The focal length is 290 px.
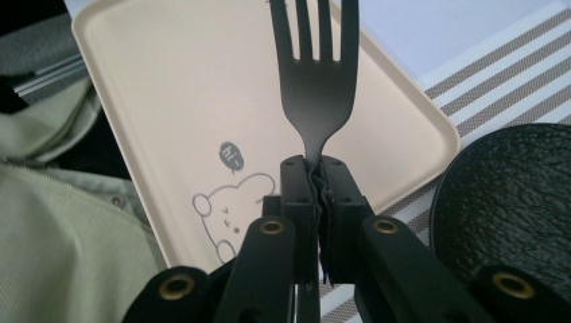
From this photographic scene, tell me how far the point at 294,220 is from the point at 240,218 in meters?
0.179

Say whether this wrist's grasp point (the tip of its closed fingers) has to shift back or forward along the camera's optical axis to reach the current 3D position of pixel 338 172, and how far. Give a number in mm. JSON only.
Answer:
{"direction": "back", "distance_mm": 18}

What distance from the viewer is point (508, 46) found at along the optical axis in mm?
301

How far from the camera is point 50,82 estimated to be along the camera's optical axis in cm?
106.4

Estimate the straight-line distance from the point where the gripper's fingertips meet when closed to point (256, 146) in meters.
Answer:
0.166

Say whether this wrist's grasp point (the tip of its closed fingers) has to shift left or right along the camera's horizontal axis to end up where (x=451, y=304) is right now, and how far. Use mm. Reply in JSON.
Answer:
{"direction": "right", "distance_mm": 18}

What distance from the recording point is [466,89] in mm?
285

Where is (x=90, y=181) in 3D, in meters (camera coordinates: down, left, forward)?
(0.021, 0.206, 0.309)

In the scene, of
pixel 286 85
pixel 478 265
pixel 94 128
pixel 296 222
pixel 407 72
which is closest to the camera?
pixel 296 222

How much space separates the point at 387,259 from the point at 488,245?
21.3 cm

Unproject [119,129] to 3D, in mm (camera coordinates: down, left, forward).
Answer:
(-30, 160, 281)

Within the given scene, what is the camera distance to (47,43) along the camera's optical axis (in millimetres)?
1118

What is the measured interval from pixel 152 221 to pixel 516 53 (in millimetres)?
386

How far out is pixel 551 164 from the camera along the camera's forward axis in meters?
0.238

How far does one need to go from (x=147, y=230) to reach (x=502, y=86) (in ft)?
1.194

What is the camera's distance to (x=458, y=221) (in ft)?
0.728

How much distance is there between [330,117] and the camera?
0.102 m

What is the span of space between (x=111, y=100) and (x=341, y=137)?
0.237 meters

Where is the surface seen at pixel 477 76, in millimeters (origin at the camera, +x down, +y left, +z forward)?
(-85, -192, 290)

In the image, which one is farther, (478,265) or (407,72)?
(407,72)

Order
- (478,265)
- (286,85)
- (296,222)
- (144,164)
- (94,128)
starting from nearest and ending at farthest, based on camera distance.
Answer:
(296,222)
(286,85)
(478,265)
(144,164)
(94,128)

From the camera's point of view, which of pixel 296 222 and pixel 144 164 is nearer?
pixel 296 222

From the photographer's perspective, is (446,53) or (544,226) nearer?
(544,226)

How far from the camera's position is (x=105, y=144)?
339 mm

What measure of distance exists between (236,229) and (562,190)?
0.265 meters

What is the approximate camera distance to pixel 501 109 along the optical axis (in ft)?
0.899

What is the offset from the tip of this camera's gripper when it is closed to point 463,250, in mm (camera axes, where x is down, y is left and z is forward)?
(60, -124, 103)
